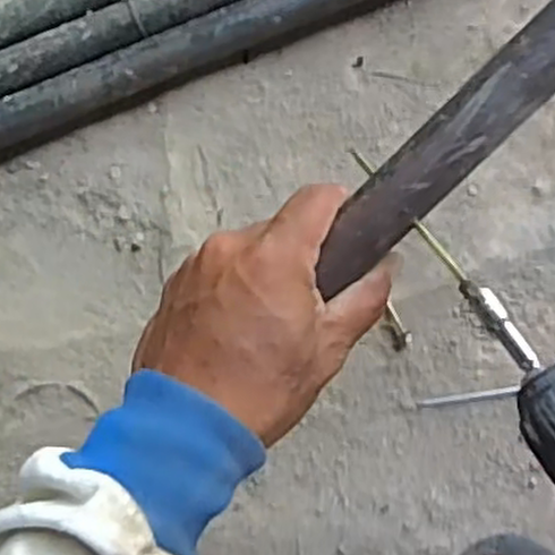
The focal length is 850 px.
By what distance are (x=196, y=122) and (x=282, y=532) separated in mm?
277

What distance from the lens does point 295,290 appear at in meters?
0.35

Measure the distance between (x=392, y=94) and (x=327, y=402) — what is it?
211 millimetres

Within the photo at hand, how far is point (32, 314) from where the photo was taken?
58.9 centimetres

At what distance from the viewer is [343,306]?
37.9cm

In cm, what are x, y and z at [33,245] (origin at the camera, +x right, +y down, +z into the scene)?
(-16.8, -2.3, 59.3)

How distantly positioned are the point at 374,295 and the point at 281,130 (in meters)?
0.23

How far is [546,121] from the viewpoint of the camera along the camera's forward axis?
55.9 centimetres

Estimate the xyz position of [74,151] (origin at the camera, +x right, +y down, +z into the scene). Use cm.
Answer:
(-14.2, -8.9, 59.4)

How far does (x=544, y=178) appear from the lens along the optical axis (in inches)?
22.00

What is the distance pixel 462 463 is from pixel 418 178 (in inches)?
10.37

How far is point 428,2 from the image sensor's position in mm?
570

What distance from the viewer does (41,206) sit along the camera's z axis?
1.952ft

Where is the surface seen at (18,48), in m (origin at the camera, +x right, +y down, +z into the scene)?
(-0.174, -0.155, 0.569)

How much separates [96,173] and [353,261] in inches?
10.76

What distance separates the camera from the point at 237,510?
0.57 meters

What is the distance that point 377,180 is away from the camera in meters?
0.37

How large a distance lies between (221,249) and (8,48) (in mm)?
294
